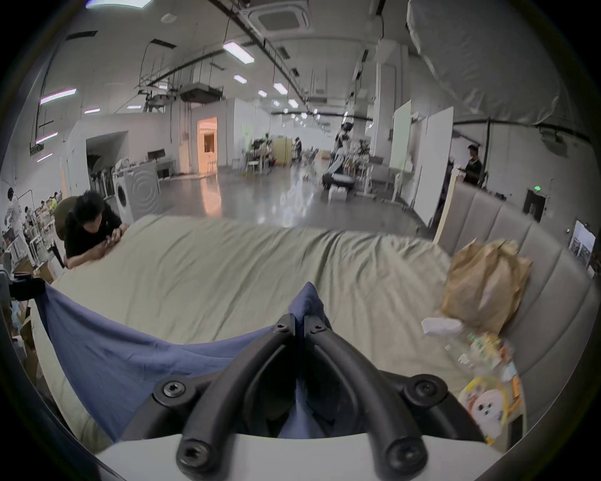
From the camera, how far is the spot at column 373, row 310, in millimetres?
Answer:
About 440 millimetres
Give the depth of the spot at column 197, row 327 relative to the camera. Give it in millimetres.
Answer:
About 358 millimetres
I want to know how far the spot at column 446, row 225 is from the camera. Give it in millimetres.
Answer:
About 716 millimetres
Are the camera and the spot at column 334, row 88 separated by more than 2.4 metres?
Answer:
Yep
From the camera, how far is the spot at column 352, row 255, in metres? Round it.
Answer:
About 0.68 metres
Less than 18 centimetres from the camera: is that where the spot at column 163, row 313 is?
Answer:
Nope
